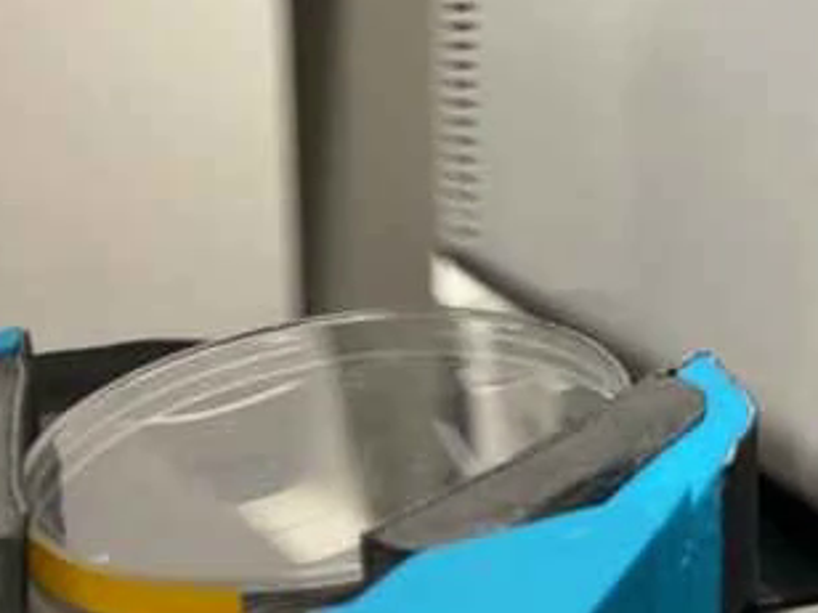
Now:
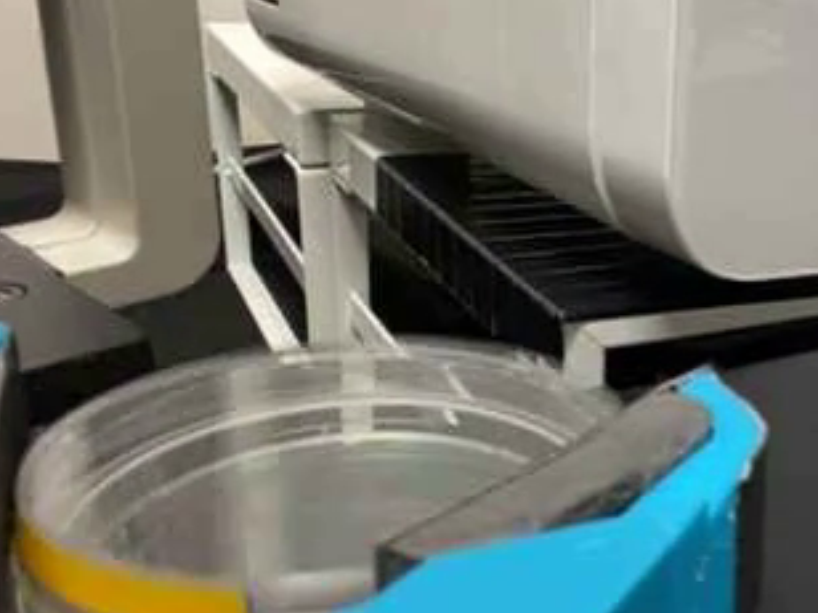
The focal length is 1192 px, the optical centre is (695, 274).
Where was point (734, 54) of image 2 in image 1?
out of view
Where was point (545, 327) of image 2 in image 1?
[753, 606]
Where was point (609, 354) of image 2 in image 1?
out of view
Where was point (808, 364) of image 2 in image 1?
out of view
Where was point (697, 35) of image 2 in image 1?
out of view
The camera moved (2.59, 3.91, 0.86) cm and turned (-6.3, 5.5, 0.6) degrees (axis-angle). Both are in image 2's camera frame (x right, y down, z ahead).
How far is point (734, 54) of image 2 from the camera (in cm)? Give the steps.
In image 1: out of view, so can't triangulate
Depth ≈ 28.4 cm
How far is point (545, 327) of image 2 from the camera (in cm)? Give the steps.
In image 1: (753, 606)
Lens distortion: small
Without the rotation = (753, 606) rotated by (6.3, -5.5, -0.6) degrees = (641, 468)
Disparity in y = 468 - 327 = 141 px
Pixels from centre = 468 - 274 = 194 px
Depth = (focal length * move down - pixels from centre * move ahead) / disparity = (1192 * 3.91 - 194 * 0.86) / 141 = (4660.72 - 166.84) / 141 = 4493.88 / 141 = 31.9 cm
